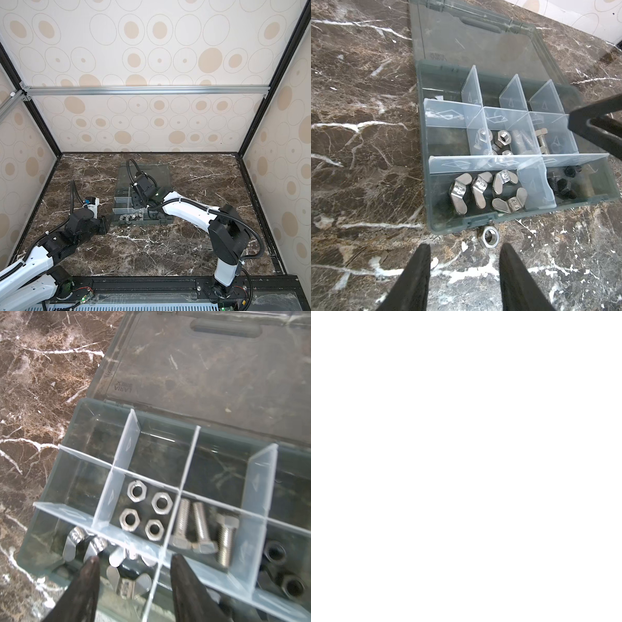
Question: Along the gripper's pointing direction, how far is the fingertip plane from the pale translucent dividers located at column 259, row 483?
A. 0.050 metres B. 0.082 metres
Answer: B.

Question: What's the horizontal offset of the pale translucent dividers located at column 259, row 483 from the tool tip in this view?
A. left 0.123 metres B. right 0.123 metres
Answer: B.

